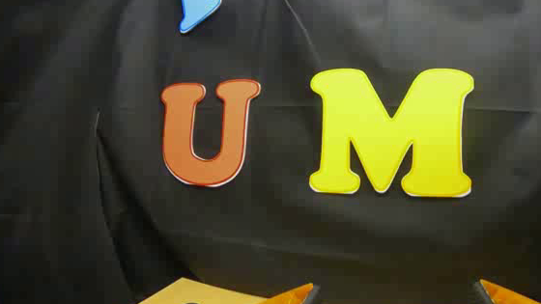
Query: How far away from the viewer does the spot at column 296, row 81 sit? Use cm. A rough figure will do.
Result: 66 cm
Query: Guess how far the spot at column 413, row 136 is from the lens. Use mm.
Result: 552 mm
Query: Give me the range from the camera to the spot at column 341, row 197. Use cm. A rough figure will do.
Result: 61 cm
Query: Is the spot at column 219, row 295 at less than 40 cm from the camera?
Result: No
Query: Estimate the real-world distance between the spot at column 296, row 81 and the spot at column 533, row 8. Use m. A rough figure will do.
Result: 0.59 m
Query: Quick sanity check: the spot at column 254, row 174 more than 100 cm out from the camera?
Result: No
